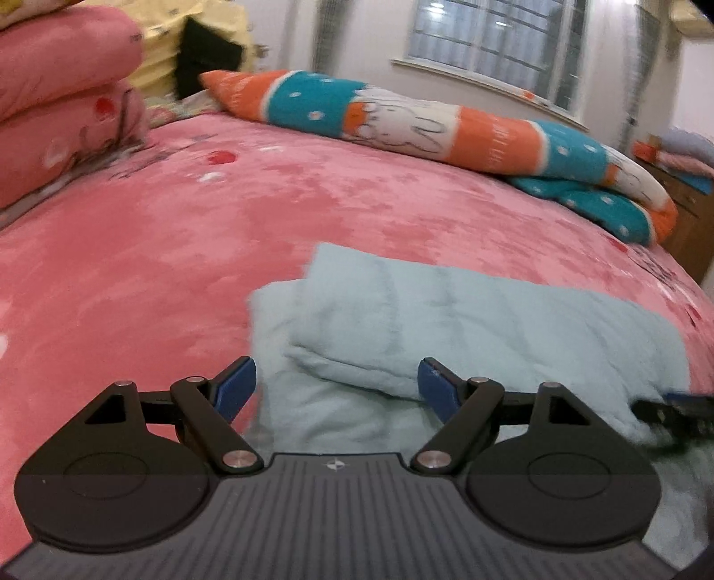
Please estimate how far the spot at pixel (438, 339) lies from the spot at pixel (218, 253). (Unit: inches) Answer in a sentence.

In the real scene, the spot at pixel (438, 339) and the spot at pixel (218, 253) are separated by 9.2 inches, point to point.

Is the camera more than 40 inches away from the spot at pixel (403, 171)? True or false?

false

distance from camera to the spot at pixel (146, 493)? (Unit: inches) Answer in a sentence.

The spot at pixel (146, 493) is at a depth of 1.7 inches.

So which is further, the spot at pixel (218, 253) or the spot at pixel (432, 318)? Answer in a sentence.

Of the spot at pixel (218, 253) and the spot at pixel (432, 318), the more remote from the camera is the spot at pixel (218, 253).

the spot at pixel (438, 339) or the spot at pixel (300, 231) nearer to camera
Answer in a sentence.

Of the two, the spot at pixel (438, 339) and the spot at pixel (300, 231), the one nearest the camera is the spot at pixel (438, 339).

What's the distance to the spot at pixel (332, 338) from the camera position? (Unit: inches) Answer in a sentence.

The depth of the spot at pixel (332, 338) is 6.2 inches.

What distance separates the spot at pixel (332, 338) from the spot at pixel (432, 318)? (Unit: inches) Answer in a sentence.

The estimated distance from the spot at pixel (432, 318) to the spot at pixel (332, 338) is 2.4 inches.

